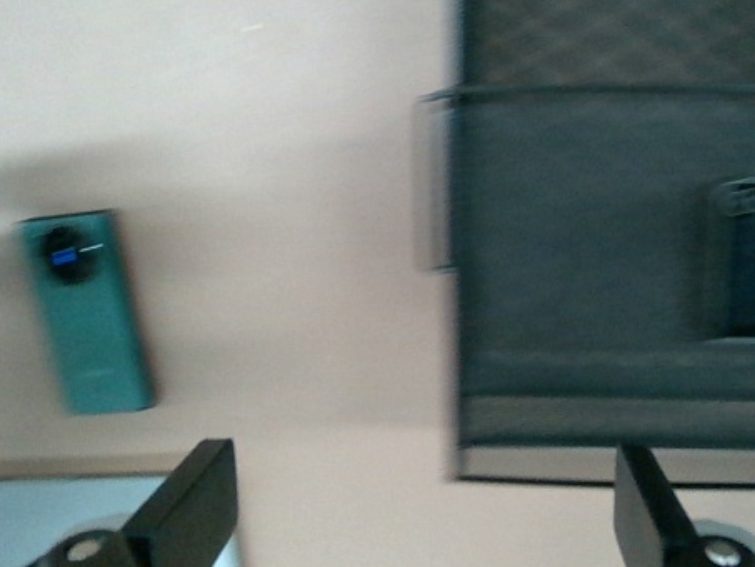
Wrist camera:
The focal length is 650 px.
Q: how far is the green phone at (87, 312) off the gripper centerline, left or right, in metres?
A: left: 0.273
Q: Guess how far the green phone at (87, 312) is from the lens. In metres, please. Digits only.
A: 0.475
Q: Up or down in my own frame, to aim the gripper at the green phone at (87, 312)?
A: down
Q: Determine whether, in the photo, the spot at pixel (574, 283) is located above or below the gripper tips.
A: above
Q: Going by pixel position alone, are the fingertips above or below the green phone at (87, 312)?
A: below
